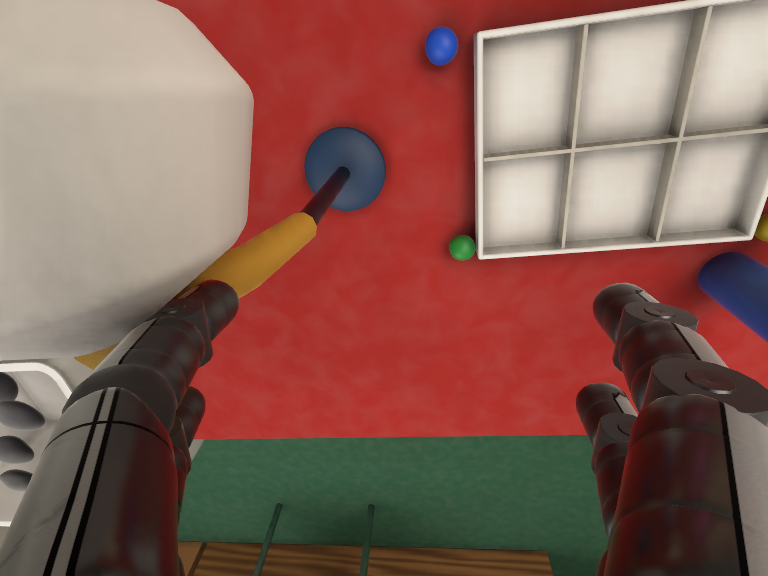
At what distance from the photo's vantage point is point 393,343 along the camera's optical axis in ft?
1.790

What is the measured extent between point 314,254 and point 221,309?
1.225 feet

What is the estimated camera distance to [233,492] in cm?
208.3

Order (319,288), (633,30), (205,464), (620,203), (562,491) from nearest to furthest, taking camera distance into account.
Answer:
1. (633,30)
2. (620,203)
3. (319,288)
4. (562,491)
5. (205,464)

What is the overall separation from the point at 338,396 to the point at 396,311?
0.183m

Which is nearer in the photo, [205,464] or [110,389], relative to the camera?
[110,389]

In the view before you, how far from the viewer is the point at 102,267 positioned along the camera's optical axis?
6.5 centimetres

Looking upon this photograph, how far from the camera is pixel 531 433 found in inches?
23.91

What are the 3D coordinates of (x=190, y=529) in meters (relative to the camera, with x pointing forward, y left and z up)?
(2.305, 1.139, -1.421)

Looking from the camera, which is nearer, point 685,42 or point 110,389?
point 110,389

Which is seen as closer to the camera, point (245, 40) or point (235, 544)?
point (245, 40)

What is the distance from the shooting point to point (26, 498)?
0.051m

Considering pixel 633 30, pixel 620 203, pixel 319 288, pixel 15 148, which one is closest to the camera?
pixel 15 148

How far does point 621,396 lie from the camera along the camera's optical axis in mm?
130

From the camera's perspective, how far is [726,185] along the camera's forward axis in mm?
404

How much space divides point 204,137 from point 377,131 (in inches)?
14.40

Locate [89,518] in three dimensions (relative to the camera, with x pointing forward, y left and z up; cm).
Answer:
(4.6, 3.4, -2.7)

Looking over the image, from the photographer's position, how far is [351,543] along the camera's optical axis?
7.301 feet

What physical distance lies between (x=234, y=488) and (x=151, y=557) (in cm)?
238.9

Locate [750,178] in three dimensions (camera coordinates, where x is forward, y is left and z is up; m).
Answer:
(0.398, -0.373, 0.111)

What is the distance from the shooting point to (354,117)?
1.335ft

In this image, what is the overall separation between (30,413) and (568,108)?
165.6 centimetres

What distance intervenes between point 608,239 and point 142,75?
476 millimetres
